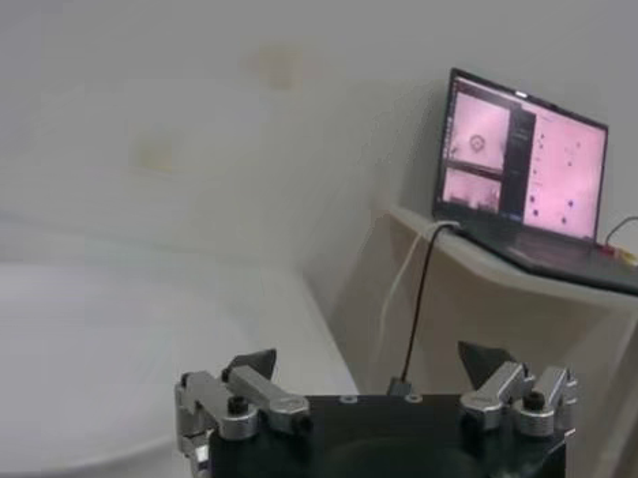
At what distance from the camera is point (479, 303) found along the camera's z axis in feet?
2.87

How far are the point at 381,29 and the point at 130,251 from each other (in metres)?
0.53

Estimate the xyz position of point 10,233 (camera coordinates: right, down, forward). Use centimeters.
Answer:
(-41.8, -0.7, 63.5)

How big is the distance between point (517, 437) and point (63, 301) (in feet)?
1.55

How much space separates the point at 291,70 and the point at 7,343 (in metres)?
0.53

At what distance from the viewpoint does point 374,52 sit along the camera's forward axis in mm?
741

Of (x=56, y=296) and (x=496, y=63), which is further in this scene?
(x=496, y=63)

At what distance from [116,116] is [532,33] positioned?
714mm

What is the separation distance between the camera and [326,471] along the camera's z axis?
124 millimetres

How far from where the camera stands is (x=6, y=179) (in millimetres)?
676

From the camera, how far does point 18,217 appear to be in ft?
2.26

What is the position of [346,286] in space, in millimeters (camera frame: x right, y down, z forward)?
(54, 89, 835)

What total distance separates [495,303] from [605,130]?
0.39 metres

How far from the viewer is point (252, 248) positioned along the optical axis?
77.8 centimetres

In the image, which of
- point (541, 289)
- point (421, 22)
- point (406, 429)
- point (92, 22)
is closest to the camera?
point (406, 429)

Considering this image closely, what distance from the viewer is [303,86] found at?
732 millimetres

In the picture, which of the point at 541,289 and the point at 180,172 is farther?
the point at 180,172

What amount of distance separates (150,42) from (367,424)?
0.68 metres

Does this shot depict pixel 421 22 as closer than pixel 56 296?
No

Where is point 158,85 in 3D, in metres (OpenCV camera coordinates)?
(-0.236, -0.228, 0.688)

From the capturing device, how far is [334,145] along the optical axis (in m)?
0.77

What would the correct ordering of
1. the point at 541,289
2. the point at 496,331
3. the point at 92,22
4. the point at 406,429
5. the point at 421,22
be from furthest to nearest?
the point at 496,331 > the point at 421,22 > the point at 92,22 > the point at 541,289 > the point at 406,429

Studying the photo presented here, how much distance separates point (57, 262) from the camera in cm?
58.7
